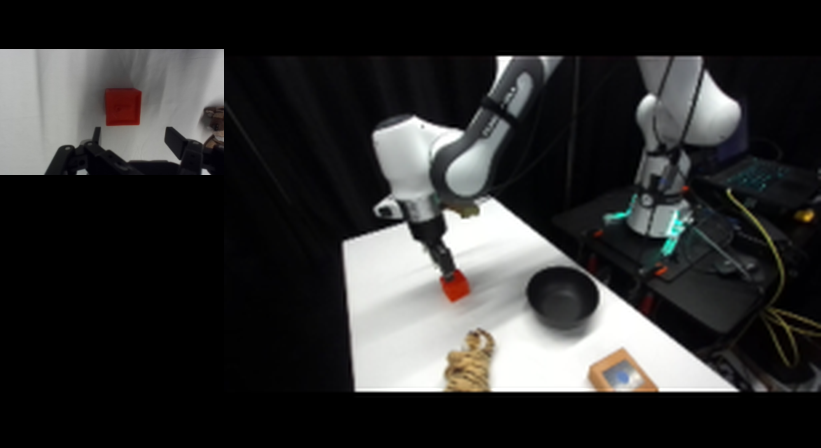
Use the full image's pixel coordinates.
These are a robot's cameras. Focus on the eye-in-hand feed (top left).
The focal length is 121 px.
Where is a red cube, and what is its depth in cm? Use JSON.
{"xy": [123, 106], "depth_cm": 18.2}
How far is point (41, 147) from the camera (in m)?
0.259
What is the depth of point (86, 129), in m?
0.250
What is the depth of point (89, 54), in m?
0.210
